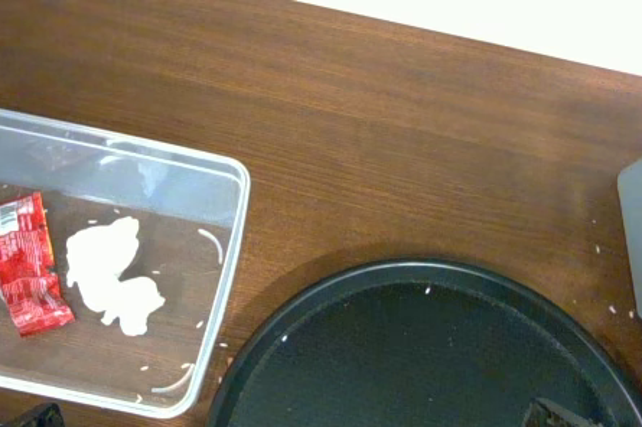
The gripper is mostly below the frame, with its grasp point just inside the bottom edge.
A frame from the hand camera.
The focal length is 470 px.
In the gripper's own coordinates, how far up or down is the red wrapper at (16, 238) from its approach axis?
The gripper should go 0.08 meters down.
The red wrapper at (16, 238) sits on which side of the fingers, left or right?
Left, as far as I can tell.
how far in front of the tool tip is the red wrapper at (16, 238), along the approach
I'd say 0.29 meters.
